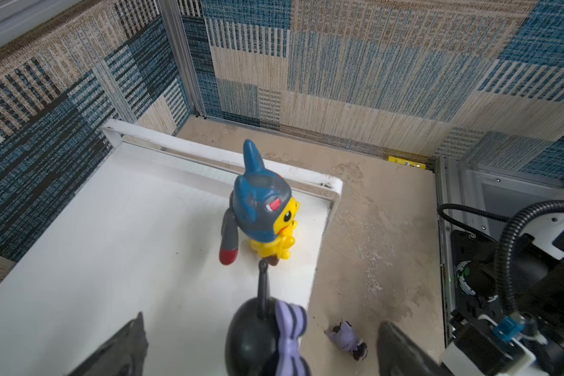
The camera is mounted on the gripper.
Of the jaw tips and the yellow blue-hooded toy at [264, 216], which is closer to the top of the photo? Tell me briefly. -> The yellow blue-hooded toy at [264, 216] is nearer the top of the photo than the jaw tips.
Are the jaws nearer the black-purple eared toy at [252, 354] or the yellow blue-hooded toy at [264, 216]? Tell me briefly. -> The closer one is the black-purple eared toy.
